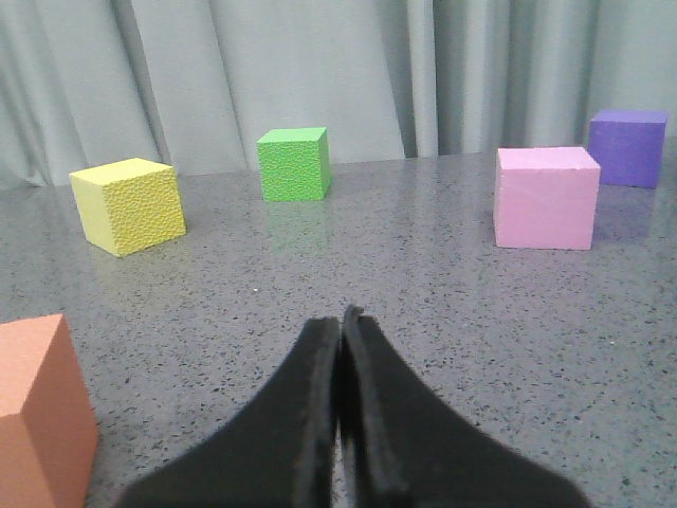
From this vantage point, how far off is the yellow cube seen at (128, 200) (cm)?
40.3cm

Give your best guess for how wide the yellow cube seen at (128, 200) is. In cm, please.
8.3cm

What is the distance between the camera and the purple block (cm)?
47.0cm

